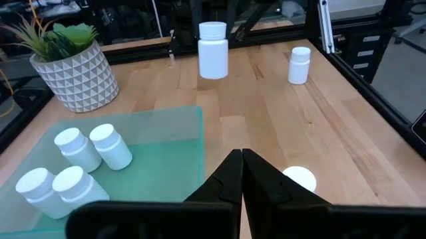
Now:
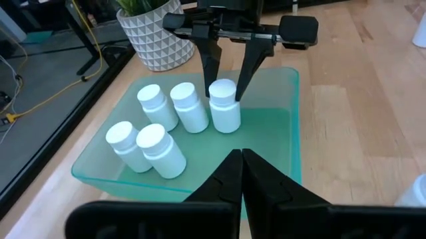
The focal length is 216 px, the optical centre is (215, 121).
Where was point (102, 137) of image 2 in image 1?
[12, 187]
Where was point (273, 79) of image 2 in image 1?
[184, 116]
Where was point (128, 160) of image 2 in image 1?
[43, 207]
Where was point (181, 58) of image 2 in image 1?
[104, 99]
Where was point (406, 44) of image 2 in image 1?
[284, 82]
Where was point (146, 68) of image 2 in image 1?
[68, 110]
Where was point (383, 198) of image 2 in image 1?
hidden
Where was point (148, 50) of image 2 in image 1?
[68, 92]
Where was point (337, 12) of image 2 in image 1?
[239, 56]
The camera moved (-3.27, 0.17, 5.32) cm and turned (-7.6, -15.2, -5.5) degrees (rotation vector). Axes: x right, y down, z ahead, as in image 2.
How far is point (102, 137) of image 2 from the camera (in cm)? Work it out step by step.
Match in image 1: (12, 187)
Lens distortion: small
Without the rotation = (12, 187) rotated by (7.6, 15.2, 5.5) degrees = (100, 135)
Shift in x = 100 − 102 = -2 px, too small to triangulate
Depth by eye ≈ 28.3 cm
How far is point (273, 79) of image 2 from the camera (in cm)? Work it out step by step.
Match in image 1: (184, 116)
Lens distortion: small
Without the rotation = (184, 116) rotated by (7.6, 15.2, 5.5) degrees = (244, 87)
Shift in x = 244 − 273 = -29 px
Pixels from centre = 244 − 215 = 29 px
Depth = (focal length × move right − pixels from centre × move ahead) ÷ shift = (216 × (-3.27) − 29 × 5.32) ÷ (-29) = (-706.32 − 154.28) ÷ (-29) = -860.6 ÷ (-29) = 29.7 cm
